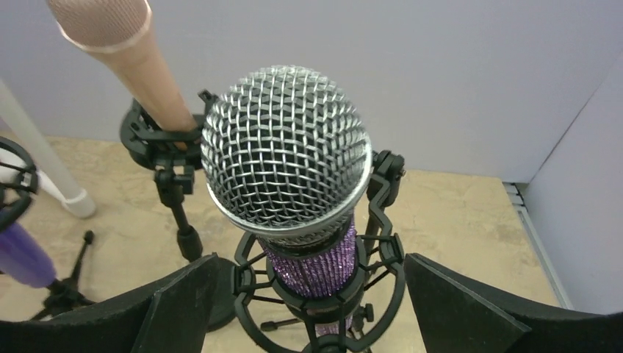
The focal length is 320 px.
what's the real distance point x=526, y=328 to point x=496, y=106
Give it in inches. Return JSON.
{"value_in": 23.0}
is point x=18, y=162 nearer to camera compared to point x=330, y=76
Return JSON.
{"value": true}
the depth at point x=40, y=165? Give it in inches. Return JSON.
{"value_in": 18.0}
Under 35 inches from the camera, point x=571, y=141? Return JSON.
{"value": true}
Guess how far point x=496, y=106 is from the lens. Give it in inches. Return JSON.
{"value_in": 21.8}
